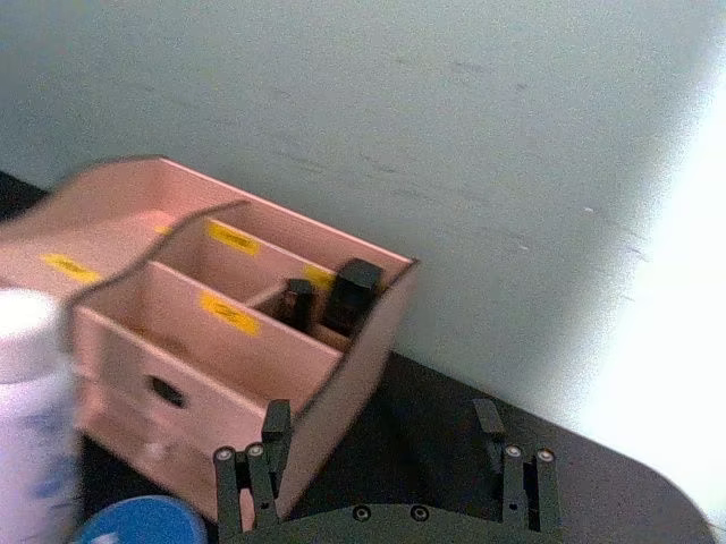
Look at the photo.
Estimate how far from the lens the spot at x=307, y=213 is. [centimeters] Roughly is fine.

49 cm.

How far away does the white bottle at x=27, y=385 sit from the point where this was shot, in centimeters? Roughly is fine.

18 cm.

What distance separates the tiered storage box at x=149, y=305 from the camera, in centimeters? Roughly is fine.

33 cm.

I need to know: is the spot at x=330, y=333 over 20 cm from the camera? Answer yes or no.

Yes.

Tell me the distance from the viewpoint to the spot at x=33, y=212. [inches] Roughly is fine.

13 in.

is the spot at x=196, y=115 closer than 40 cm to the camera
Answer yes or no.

No.

